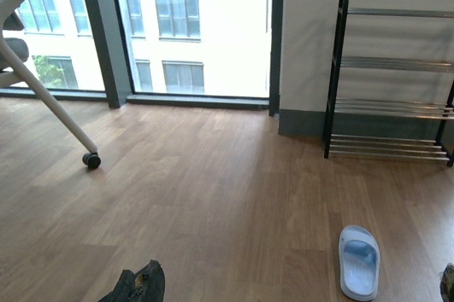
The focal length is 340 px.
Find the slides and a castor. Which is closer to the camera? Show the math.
Slides: pixel (359, 261), depth ≈ 80.4 cm
Castor: pixel (91, 160), depth ≈ 122.7 cm
Depths: 80.4 < 122.7
Closer to the camera: slides
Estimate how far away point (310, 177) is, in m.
1.20
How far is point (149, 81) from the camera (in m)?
2.09
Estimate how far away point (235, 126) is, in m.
1.63
